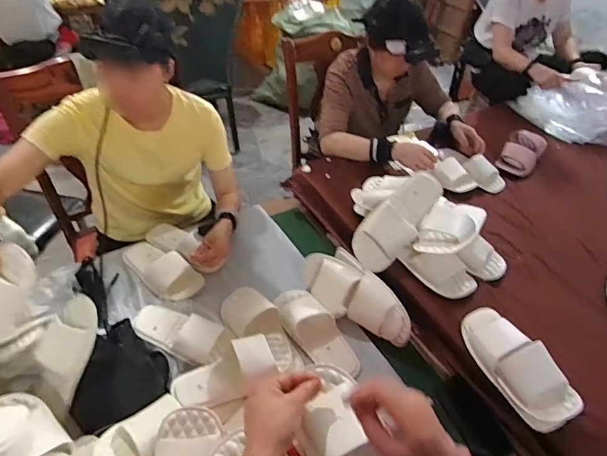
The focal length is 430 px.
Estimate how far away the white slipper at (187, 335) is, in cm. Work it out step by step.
Edge pixels: (138, 311), (221, 352)
True size parallel to the image plane: about 19.4 cm
Size in pixels = sqrt((221 - 138)^2 + (352 - 311)^2) = 93 px
Depth = focal length * true size / size in pixels = 430 * 19.4 / 93 = 89.7 cm
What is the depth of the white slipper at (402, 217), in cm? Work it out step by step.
Edge pixels: (437, 180), (358, 261)
True size parallel to the image plane: about 26.8 cm
Size in pixels = sqrt((437 - 358)^2 + (261 - 180)^2) = 113 px
Depth = focal length * true size / size in pixels = 430 * 26.8 / 113 = 102.0 cm
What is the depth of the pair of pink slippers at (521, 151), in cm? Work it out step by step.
Edge pixels: (533, 132), (510, 176)
True size parallel to the image plane: about 16.6 cm
Size in pixels = sqrt((533 - 510)^2 + (176 - 132)^2) = 50 px
Depth = focal length * true size / size in pixels = 430 * 16.6 / 50 = 142.8 cm
